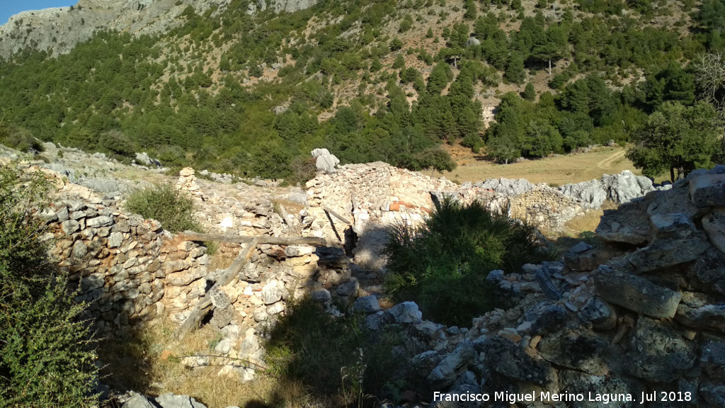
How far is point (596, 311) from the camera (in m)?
3.15
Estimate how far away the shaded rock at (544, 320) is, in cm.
334.6
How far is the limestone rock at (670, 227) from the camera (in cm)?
330.7
